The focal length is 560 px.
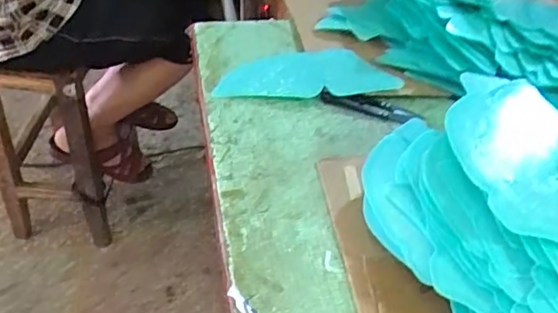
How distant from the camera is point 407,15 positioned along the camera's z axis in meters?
0.601

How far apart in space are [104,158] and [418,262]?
36.91 inches

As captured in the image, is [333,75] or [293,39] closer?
[333,75]

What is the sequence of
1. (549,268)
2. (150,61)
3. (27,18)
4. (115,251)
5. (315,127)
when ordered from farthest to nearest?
1. (115,251)
2. (150,61)
3. (27,18)
4. (315,127)
5. (549,268)

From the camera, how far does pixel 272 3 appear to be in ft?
2.528

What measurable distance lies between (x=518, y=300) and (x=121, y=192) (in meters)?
1.256

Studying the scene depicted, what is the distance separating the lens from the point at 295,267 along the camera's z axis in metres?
0.402

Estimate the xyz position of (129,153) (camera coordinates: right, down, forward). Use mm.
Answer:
(-319, -7, 1198)

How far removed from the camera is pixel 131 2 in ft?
3.154

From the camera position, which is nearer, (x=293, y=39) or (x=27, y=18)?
(x=293, y=39)

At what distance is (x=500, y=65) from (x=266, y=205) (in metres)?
0.262

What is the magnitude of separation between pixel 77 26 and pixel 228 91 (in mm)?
532

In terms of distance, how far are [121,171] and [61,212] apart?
0.886ft

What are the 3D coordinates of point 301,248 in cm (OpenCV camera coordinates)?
(1.7, 6.8, 41.5)

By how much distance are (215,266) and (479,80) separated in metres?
0.959

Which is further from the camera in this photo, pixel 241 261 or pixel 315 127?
pixel 315 127

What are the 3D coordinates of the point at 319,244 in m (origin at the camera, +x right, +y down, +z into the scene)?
(0.030, 0.066, 0.418)

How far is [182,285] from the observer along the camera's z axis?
1.252m

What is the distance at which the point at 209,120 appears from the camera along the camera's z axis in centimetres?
51.2

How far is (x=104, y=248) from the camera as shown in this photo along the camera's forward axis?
131.0 cm

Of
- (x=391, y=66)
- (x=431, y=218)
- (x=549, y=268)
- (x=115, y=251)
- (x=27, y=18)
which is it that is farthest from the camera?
(x=115, y=251)

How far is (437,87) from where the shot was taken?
1.788ft

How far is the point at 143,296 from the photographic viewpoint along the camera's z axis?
123.8cm
